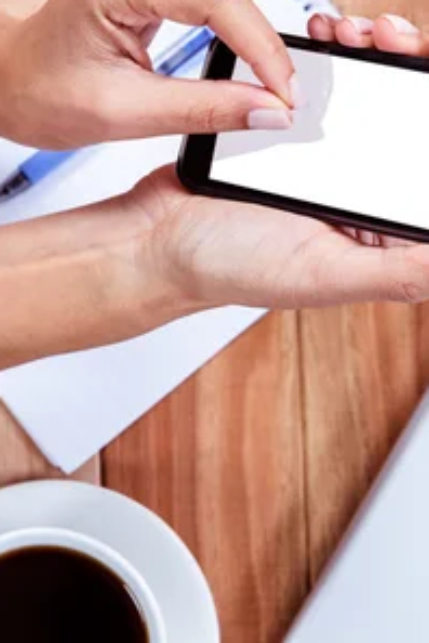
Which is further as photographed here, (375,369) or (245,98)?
(375,369)

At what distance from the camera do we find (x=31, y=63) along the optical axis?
2.19 ft

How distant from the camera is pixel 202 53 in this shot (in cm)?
78

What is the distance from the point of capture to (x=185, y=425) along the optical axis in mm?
794

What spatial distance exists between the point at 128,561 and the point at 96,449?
0.27ft

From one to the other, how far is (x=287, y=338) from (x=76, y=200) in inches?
6.3

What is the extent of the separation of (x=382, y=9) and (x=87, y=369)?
0.97 feet

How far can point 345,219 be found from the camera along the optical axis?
62 cm

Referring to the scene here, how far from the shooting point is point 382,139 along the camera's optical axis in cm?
60

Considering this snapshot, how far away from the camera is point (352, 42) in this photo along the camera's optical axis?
624 mm

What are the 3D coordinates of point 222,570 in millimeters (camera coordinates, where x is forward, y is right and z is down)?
(785, 5, 156)

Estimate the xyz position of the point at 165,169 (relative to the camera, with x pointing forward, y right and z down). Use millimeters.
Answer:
(686, -27, -83)

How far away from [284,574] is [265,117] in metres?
0.32

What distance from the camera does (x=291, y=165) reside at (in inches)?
24.4

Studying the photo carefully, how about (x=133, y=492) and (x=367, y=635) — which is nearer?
(x=367, y=635)

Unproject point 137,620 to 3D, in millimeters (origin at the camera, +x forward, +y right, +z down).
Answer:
(752, -46, 179)

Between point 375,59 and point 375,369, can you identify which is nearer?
point 375,59

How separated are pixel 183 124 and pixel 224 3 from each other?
0.06 m

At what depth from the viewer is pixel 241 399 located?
79 cm

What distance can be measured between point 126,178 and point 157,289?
0.42 feet

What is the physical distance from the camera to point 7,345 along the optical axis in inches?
27.5
